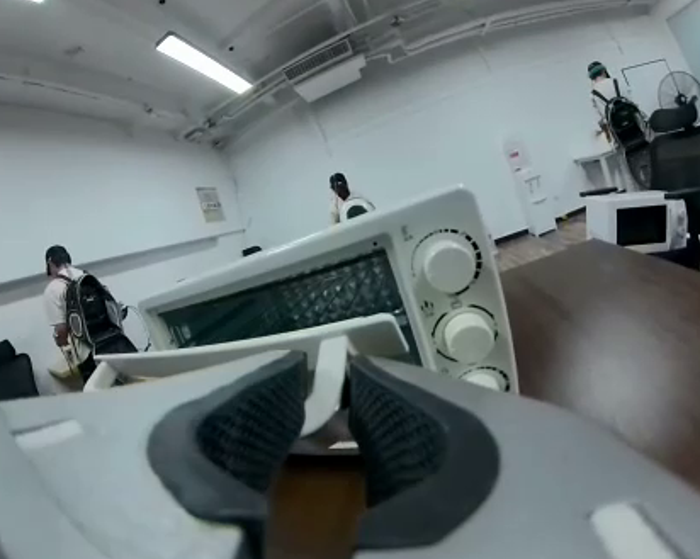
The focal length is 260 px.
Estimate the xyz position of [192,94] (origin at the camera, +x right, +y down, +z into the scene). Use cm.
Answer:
(-203.5, -233.0, 240.6)

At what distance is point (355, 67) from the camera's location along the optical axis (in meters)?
2.580

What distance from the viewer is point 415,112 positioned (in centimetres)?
295.9

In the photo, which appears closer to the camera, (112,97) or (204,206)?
(112,97)

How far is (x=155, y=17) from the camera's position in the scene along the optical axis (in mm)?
1136

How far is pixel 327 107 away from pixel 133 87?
2.588 meters

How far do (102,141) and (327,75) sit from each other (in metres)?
2.801

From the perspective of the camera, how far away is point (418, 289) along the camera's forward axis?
0.200 meters

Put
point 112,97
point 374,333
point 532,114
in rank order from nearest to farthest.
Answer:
point 374,333 < point 112,97 < point 532,114

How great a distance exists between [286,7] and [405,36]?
63.07 inches

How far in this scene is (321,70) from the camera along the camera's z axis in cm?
251.5

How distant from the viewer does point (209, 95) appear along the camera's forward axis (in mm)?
2582

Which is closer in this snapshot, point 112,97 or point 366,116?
point 112,97

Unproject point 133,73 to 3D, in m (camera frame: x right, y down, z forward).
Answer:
(-2.285, -2.065, 1.601)

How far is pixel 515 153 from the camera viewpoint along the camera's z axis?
9.193 feet

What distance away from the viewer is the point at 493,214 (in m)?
3.132

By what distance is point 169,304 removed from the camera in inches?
10.97

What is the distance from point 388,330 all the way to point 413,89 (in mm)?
3850

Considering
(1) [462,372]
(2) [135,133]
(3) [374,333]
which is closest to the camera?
(3) [374,333]

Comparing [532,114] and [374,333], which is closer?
[374,333]

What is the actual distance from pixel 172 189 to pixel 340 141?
95.06 inches

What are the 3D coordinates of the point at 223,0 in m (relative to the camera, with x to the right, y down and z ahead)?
(-1.174, -2.570, 1.365)

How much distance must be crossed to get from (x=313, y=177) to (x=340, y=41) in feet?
6.246
